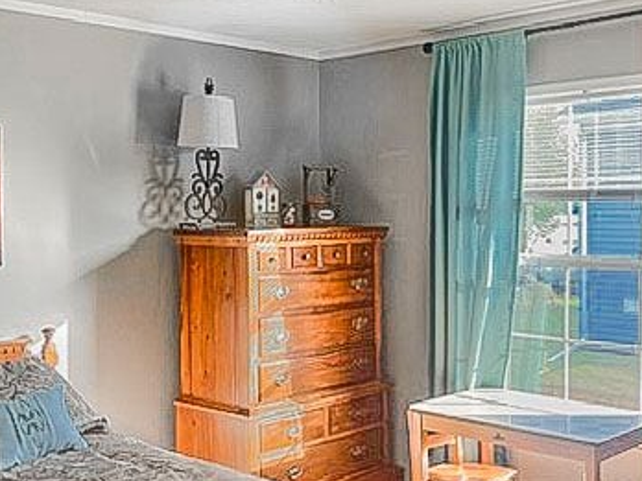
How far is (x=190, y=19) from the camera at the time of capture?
4.60 m

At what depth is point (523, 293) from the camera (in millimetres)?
4634

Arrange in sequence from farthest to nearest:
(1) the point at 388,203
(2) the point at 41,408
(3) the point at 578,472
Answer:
(1) the point at 388,203
(3) the point at 578,472
(2) the point at 41,408

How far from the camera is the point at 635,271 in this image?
421cm

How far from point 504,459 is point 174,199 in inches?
84.3

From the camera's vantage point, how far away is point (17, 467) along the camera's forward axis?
3.40 metres

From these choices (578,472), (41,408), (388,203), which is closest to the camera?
(41,408)

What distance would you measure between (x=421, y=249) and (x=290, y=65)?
52.5 inches

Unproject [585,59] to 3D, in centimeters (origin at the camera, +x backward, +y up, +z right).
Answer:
(-432, 83, 122)

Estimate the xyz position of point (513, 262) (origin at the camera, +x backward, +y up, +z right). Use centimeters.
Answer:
(-454, -11, 94)

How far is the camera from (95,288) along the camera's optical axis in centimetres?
454

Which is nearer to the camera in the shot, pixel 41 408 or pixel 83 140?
pixel 41 408

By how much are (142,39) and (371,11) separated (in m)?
1.16

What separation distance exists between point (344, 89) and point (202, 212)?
1.16 metres

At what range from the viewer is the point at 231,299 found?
4.55m

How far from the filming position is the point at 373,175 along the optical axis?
17.4 feet

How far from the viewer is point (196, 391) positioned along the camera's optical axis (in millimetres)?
4767

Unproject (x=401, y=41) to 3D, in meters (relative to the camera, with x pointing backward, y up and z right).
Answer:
(-5.11, 1.08, 0.44)

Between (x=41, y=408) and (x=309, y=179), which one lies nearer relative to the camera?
(x=41, y=408)

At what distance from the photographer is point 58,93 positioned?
4.39m

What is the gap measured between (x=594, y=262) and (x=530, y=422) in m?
0.89

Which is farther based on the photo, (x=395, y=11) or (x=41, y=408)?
(x=395, y=11)

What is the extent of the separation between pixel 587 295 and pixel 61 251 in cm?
248
